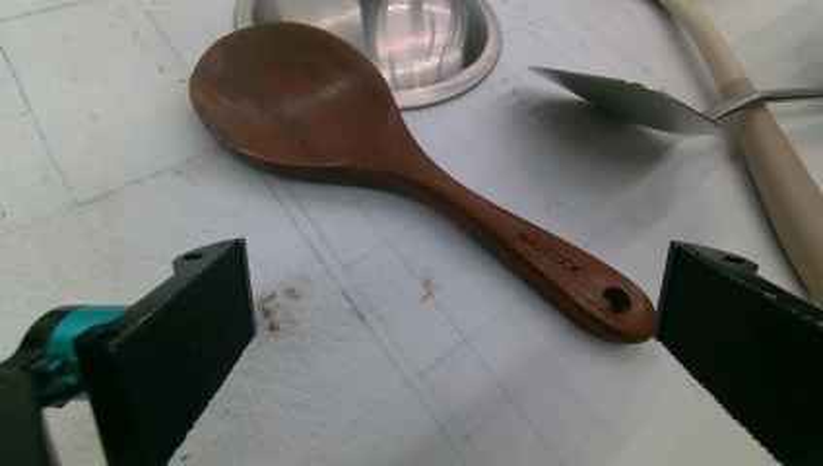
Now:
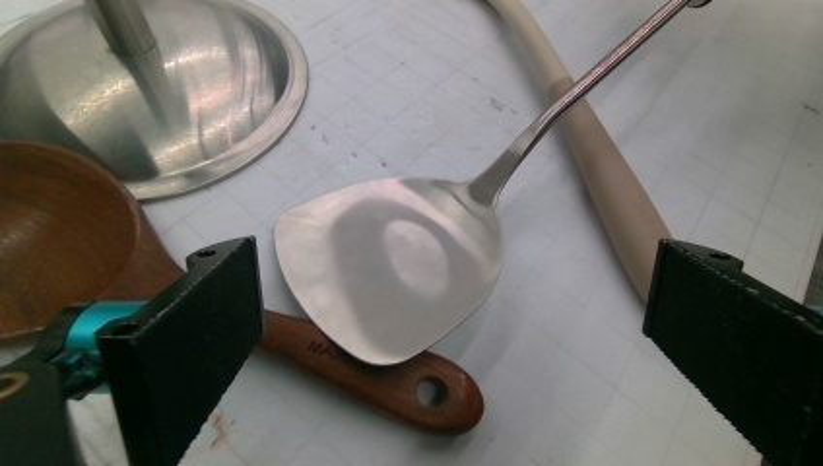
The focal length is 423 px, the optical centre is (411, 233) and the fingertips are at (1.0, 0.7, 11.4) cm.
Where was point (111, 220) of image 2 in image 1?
[369, 99]
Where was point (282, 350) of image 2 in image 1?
[496, 232]
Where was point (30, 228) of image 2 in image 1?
[307, 94]
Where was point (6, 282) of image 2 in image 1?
[292, 129]
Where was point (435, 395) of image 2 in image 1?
[615, 304]
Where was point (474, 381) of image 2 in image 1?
[651, 302]
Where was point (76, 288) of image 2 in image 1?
[340, 144]
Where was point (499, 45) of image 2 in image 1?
[669, 45]
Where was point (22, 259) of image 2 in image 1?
[299, 116]
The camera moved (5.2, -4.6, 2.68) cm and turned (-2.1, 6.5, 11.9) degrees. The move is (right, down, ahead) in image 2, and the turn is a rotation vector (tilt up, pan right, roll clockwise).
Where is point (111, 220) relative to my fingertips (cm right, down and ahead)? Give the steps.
In image 1: (369, 99)
Lens distortion: small
With the camera's turn undone = (369, 99) rotated by (2.1, -6.5, -11.9) degrees = (290, 96)
Shift in x = 290 − 111 = 179 px
Pixels from centre = 290 − 411 = -121 px
Depth = (focal length × move right − pixels from centre × move ahead) / shift = (423 × 5.2 − (-121) × 2.68) / 179 = (2199.6 − (-324.28)) / 179 = 2523.88 / 179 = 14.1 cm
Right of the camera = (x − centre x) × depth / focal length = (111 − 411) × 14.1 / 423 = -10.0 cm
Down from the camera = (y − centre y) × depth / focal length = (220 − 233) × 14.1 / 423 = -0.4 cm
From the fingertips = (right, down, depth) − fingertips = (-10.0, -0.4, 14.1) − (1.0, 0.7, 11.4) = (-11.0, -1.1, 2.7) cm
Between the fingers? no
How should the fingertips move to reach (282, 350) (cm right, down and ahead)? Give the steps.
In image 1: (496, 232)
Lens distortion: small
With the camera's turn undone = (496, 232) rotated by (2.1, -6.5, -11.9) degrees = (444, 204)
Shift in x = 444 − 282 = 162 px
Pixels from centre = 444 − 411 = 33 px
Depth = (focal length × move right − pixels from centre × move ahead) / shift = (423 × 5.2 − 33 × 2.68) / 162 = (2199.6 − 88.44) / 162 = 2111.16 / 162 = 13.0 cm
Right of the camera = (x − centre x) × depth / focal length = (282 − 411) × 13.0 / 423 = -4.0 cm
Down from the camera = (y − centre y) × depth / focal length = (350 − 233) × 13.0 / 423 = 3.6 cm
From the fingertips = (right, down, depth) − fingertips = (-4.0, 3.6, 13.0) − (1.0, 0.7, 11.4) = (-5.0, 2.9, 1.6) cm
Between the fingers? no
